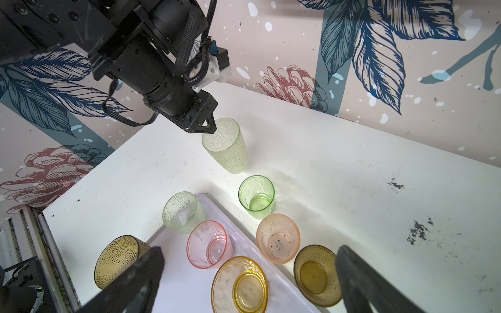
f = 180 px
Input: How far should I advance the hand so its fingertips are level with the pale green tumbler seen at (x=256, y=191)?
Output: approximately 27 cm
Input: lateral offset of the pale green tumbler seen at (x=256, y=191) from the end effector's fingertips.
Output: right by 2 cm
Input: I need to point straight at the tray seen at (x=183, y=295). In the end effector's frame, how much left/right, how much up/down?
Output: left by 13 cm, down by 29 cm
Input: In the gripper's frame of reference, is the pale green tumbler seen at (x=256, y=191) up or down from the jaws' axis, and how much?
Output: down by 17 cm
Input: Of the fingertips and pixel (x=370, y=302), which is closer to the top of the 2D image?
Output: the fingertips
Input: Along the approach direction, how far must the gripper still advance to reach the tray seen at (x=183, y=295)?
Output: approximately 13 cm
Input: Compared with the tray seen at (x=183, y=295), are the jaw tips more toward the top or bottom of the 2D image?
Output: top
